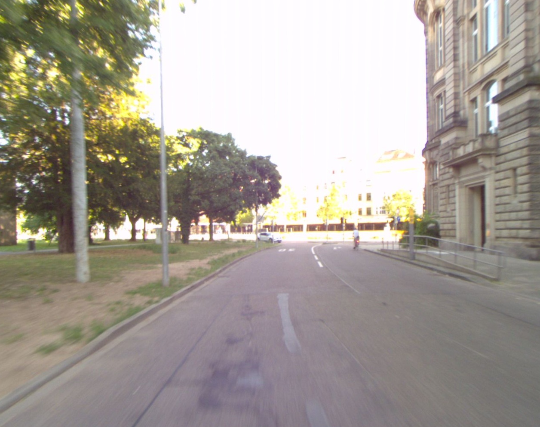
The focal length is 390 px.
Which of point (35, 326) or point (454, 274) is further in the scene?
point (454, 274)

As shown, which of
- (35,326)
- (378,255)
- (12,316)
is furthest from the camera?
(378,255)

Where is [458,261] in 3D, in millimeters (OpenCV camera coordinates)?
(7763, 1998, 16138)

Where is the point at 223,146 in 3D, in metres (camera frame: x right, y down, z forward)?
(-3.96, -5.47, 32.88)

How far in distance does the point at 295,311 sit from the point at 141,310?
3161mm

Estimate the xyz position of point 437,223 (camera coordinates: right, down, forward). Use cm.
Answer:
(1044, 66, 2467)

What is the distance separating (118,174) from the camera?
20.4m

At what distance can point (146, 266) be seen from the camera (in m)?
17.0

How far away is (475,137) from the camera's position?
20382 millimetres

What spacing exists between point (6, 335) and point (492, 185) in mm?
17818

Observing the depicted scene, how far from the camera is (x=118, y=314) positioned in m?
7.14

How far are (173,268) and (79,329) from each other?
32.9 ft

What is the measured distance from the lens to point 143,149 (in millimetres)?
20886

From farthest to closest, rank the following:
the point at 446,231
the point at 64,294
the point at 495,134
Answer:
the point at 446,231, the point at 495,134, the point at 64,294

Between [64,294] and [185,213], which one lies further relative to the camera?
[185,213]

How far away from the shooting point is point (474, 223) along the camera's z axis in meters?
19.3

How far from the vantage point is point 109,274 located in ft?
44.2

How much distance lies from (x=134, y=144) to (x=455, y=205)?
17.8 m

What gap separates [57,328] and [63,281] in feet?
17.6

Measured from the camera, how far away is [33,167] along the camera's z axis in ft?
72.6

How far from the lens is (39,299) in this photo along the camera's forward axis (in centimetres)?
850

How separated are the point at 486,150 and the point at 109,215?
18430 mm

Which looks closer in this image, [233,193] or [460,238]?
[460,238]
